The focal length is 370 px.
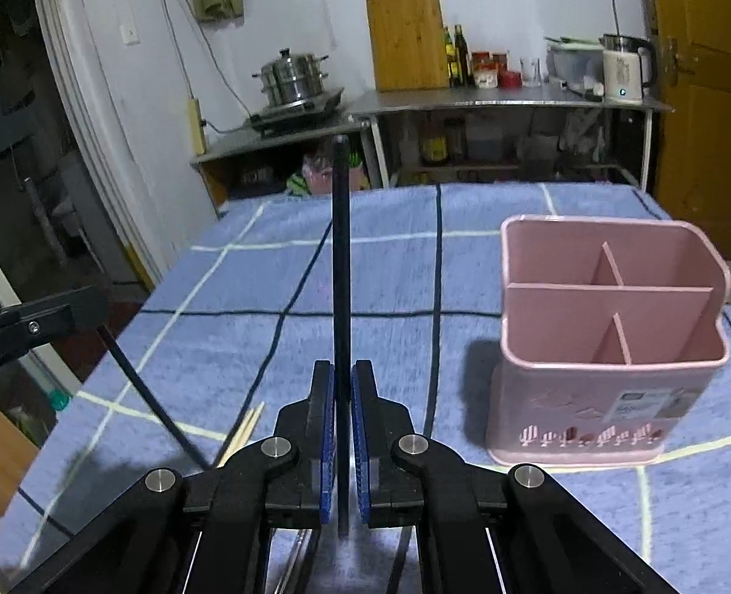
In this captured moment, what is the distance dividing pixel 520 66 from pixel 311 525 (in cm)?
167.4

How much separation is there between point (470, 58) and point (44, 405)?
1979mm

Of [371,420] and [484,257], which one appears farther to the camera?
[484,257]

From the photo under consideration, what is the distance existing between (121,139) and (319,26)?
0.962 m

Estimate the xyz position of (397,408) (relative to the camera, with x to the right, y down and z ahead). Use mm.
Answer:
(9, 30, 97)

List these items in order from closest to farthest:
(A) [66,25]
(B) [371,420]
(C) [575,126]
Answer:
1. (B) [371,420]
2. (A) [66,25]
3. (C) [575,126]

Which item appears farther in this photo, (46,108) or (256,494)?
(46,108)

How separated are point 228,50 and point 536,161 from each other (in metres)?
1.484

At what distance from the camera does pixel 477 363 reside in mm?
306

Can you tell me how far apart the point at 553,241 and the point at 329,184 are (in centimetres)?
116.0

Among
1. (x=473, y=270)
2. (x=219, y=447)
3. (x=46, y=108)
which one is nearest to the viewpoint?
(x=219, y=447)

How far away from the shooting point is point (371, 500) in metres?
0.069

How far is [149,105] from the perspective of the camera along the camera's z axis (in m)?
1.047

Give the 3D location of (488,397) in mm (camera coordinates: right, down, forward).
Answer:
(98, 80, 279)

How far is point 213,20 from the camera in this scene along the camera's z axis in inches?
50.27

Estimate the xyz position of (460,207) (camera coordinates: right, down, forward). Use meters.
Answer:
(0.138, -0.126, 0.512)

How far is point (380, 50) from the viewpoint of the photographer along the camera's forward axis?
1308mm

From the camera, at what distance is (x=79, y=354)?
57.37 inches

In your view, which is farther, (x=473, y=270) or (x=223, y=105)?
(x=223, y=105)

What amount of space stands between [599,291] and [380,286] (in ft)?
0.847

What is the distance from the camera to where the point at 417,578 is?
0.593 ft

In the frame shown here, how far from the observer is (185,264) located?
0.540 meters

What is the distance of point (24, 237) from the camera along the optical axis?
2.197 meters
